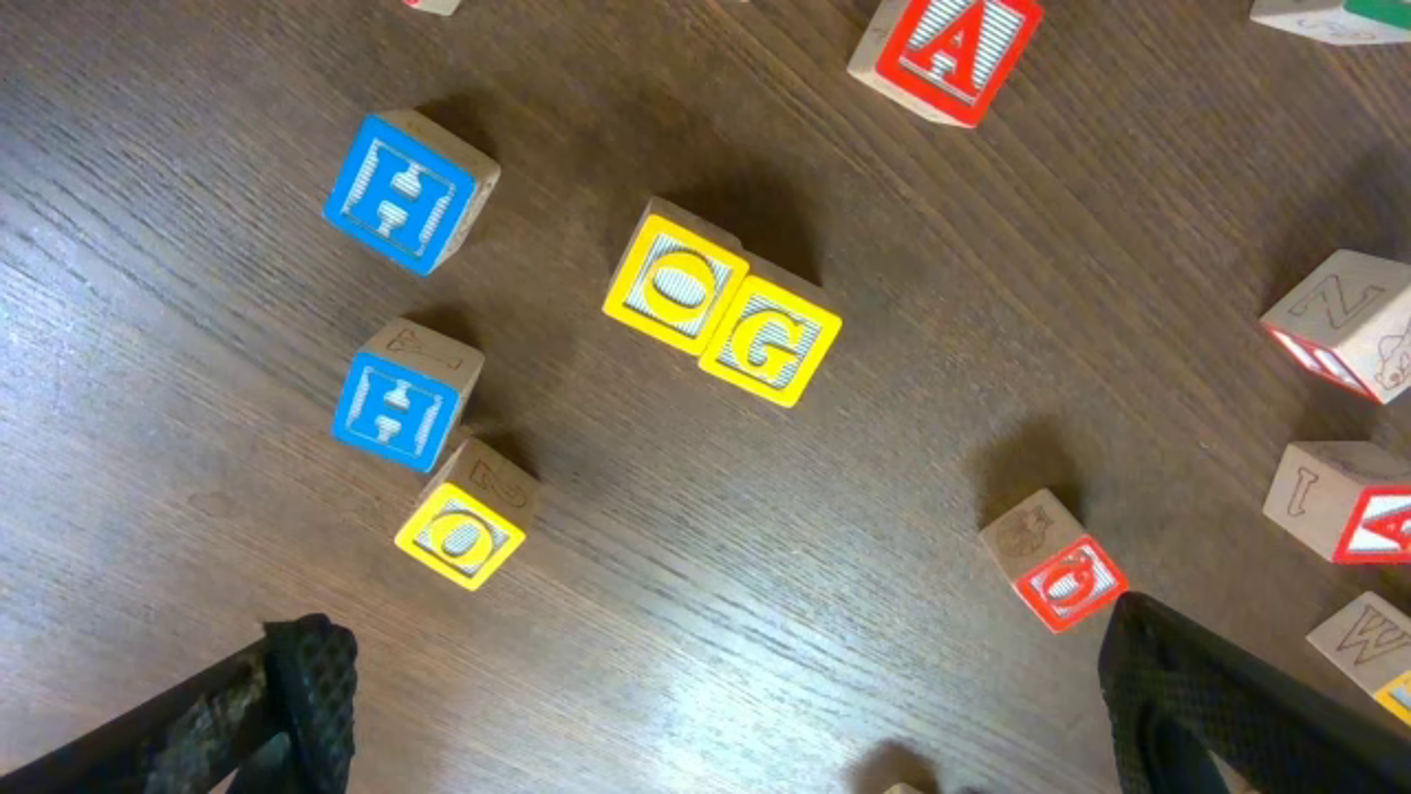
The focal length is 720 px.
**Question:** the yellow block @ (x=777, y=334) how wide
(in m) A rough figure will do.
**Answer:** 0.03

